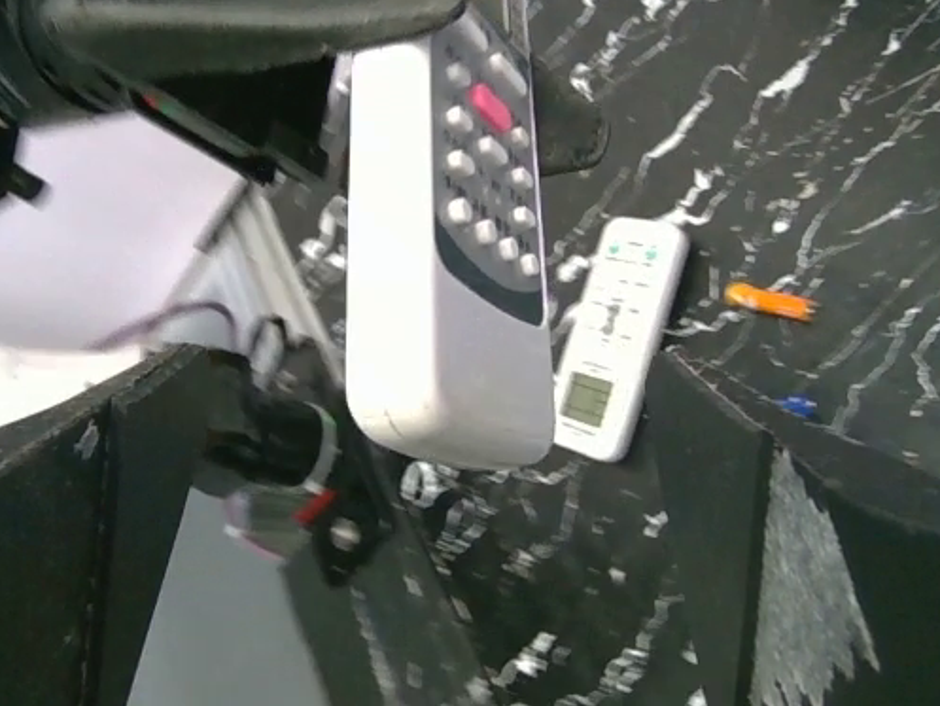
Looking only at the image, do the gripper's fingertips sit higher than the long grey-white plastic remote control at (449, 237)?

No.

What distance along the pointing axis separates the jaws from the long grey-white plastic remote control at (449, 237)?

The forward distance from the fingertips along the approach axis to the long grey-white plastic remote control at (449, 237) is 0.006 metres.

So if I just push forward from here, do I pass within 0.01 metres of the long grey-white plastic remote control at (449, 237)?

No.

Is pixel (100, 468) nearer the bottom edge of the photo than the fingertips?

Yes.

